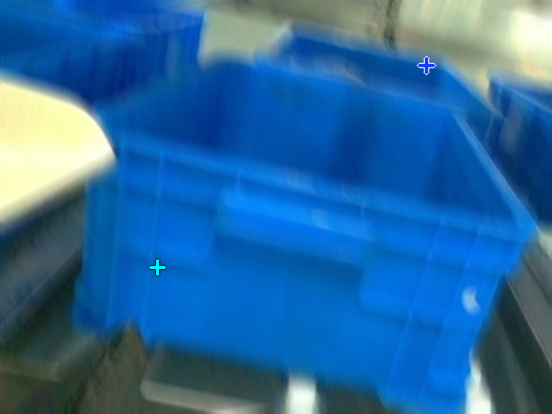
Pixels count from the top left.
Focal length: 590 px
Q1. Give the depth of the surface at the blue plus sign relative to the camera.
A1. 1151 millimetres

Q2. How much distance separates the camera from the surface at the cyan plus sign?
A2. 413 millimetres

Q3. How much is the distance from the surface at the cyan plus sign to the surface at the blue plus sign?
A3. 892 millimetres

